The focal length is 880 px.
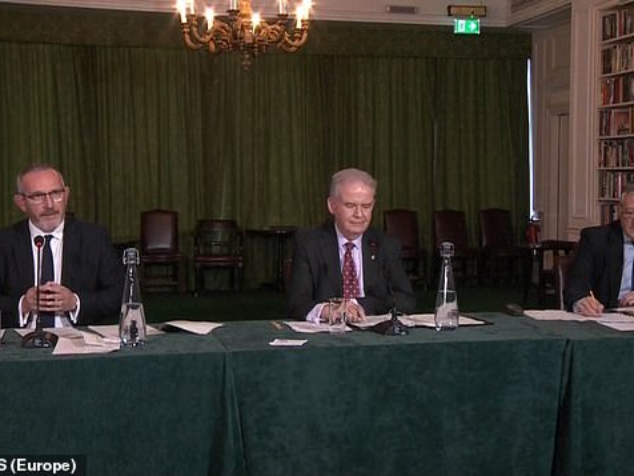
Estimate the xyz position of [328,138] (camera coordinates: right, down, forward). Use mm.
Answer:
(147, -1289, 11392)

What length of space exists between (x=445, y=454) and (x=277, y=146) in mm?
8453

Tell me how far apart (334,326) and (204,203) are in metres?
7.84

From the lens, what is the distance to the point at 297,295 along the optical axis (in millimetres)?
4142

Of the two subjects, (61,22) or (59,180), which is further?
(61,22)

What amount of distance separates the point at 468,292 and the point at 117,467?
8102mm

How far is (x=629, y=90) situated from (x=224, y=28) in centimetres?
401

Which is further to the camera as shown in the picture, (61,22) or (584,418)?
(61,22)

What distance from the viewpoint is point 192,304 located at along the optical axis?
9.63m

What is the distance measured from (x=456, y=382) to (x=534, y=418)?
32 centimetres

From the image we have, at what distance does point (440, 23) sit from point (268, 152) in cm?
266

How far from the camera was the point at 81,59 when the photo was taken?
10.6 metres

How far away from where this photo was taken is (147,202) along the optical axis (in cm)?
1090

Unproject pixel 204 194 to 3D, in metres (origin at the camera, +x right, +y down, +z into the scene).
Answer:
(-1.41, -0.55, 11.10)

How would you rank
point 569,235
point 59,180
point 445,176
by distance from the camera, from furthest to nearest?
point 445,176, point 569,235, point 59,180

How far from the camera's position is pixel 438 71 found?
11594mm

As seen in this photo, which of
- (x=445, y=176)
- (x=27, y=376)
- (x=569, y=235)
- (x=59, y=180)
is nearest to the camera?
(x=27, y=376)

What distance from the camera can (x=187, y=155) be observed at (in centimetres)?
1101

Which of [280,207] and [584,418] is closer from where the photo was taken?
[584,418]

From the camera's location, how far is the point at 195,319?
8709 mm

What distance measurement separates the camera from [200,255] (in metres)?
10.2

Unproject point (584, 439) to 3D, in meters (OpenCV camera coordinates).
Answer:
(0.95, 0.72, 3.12)

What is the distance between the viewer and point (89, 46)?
416 inches
